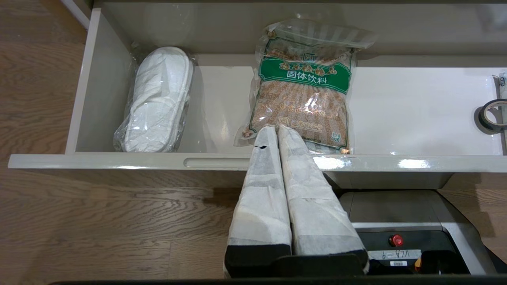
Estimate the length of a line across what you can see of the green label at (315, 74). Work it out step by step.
Actual size ~ 18.9 cm
Endpoints: (260, 65), (349, 80)
Size in pixels = sqrt((349 - 260)**2 + (80 - 65)**2) = 90 px
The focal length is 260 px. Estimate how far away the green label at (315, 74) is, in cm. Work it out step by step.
Depth = focal length * actual size / size in pixels = 260 * 18.9 / 90 = 54.6 cm
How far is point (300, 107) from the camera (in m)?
0.508
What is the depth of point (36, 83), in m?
1.019
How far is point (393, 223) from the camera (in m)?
0.635
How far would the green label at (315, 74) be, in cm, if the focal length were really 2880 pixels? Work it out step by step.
Depth = focal length * actual size / size in pixels = 2880 * 18.9 / 90 = 604.8 cm
